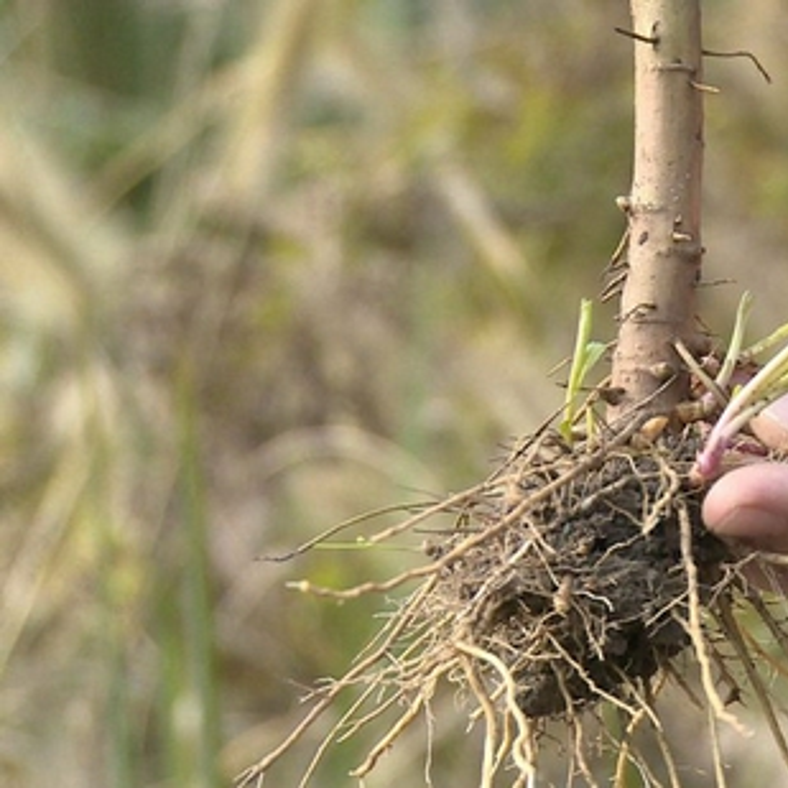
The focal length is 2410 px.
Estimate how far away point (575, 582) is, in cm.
47.9
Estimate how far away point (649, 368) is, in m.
0.51
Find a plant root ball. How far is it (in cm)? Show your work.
Location: (582, 569)
Endpoints: (488, 651), (694, 455)
Span in pixels = sqrt((694 - 488)^2 + (651 - 455)^2) = 284 px
Physical span ≈ 5.8 cm
Distance from the camera = focal length * physical span / span in pixels = 2410 * 5.8 / 284 = 49.2 cm
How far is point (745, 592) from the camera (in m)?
0.48
